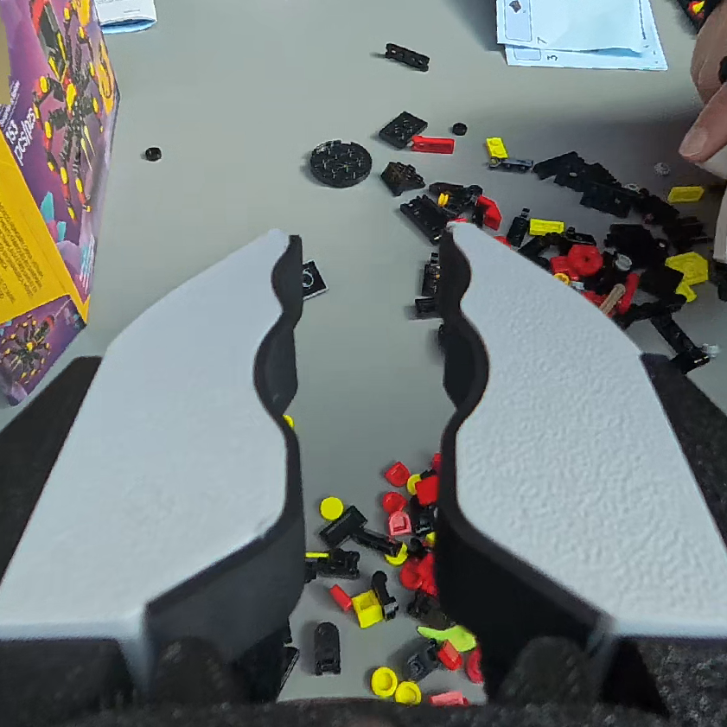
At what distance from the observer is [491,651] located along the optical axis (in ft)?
0.262

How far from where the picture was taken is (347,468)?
0.874 feet

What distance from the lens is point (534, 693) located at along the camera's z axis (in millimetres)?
60

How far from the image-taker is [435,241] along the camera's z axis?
326 mm

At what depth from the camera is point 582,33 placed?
422 millimetres

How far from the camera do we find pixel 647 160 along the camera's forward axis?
37.0cm

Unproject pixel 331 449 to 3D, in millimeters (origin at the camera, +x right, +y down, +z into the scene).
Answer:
(-12, 30, 270)

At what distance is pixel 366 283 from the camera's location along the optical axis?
1.029 feet

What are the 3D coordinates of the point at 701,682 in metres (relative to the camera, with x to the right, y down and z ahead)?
(0.028, 0.026, 0.061)

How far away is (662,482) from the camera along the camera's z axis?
3.03 inches

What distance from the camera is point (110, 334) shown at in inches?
11.50
